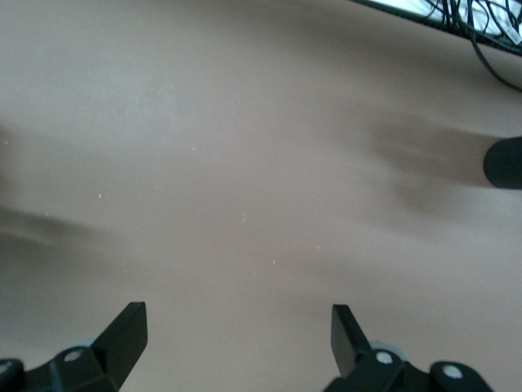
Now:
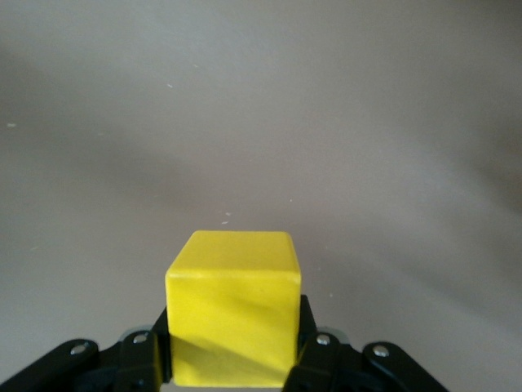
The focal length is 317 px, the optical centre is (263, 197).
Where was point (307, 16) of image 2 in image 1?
[261, 96]
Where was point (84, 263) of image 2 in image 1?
[160, 273]
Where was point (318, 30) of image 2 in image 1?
[269, 101]
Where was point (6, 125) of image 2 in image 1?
[97, 198]
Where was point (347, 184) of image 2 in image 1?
[309, 179]
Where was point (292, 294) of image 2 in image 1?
moved
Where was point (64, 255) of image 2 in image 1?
[146, 271]
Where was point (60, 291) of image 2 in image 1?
[147, 297]
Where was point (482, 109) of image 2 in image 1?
[367, 121]
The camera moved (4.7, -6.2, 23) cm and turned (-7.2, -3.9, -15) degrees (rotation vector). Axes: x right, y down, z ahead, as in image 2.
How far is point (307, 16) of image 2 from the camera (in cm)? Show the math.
Match in image 1: (261, 96)
Lens distortion: small
Corrected for the turn = (261, 96) rotated by (7.2, 3.9, 15) degrees = (316, 56)
Shift in y = 56 - 16 = 40 px
Pixels from centre = 56 - 197 = -141 px
Depth = (focal length × move down - pixels from centre × move ahead) / shift = (317 × (-6.2) - (-141) × 23) / 40 = (-1965.4 - (-3243)) / 40 = 1277.6 / 40 = 31.9 cm
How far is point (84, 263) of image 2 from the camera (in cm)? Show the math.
Match in image 1: (160, 273)
Lens distortion: small
Corrected for the turn = (160, 273) rotated by (7.2, 3.9, 15) degrees = (174, 206)
Shift in x = 174 - 84 = 90 px
Pixels from centre = 174 - 263 = -89 px
Depth = (focal length × move right - pixels from centre × move ahead) / shift = (317 × 4.7 - (-89) × 23) / 90 = (1489.9 - (-2047)) / 90 = 3536.9 / 90 = 39.3 cm
